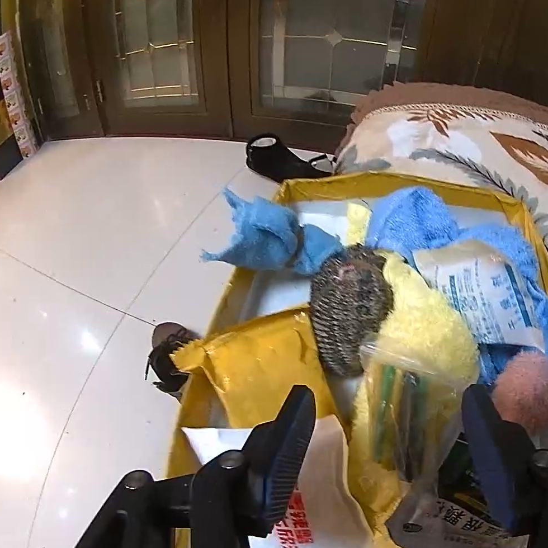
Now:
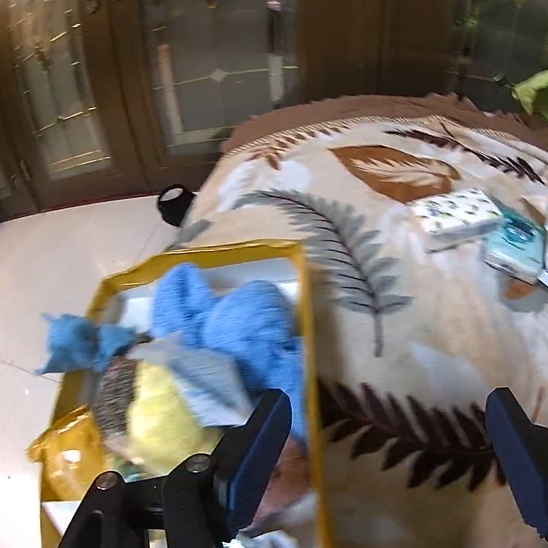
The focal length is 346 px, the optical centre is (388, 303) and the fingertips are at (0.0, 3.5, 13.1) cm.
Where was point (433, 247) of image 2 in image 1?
out of view
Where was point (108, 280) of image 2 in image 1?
[293, 184]
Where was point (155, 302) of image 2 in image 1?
[386, 215]
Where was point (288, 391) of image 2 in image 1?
[542, 326]
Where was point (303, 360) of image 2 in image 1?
out of view
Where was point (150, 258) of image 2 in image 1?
[356, 175]
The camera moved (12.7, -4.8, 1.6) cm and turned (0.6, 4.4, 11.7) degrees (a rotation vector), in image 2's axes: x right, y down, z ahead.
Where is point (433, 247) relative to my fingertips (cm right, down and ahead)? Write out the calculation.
In image 1: out of view, so can't triangulate
Depth by eye ≈ 29.2 cm
Right of the camera ≈ 3.9 cm
Down from the camera ≈ -4.9 cm
From the fingertips = (right, down, depth) - fingertips = (3.9, -4.9, 29.2) - (0.0, 3.5, 13.1) = (3.9, -8.4, 16.1) cm
If I closed now, would that point be between the fingertips? no
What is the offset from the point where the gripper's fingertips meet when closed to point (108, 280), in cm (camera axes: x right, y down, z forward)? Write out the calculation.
In image 1: (293, 184)
Lens distortion: too large to triangulate
Depth by eye ≈ 21.5 cm
Right of the camera ≈ -23.1 cm
Down from the camera ≈ -1.9 cm
From the fingertips = (right, down, depth) - fingertips = (-23.1, -1.9, 21.5) - (0.0, 3.5, 13.1) = (-23.1, -5.4, 8.4) cm
If I closed now, would that point be between the fingertips? no
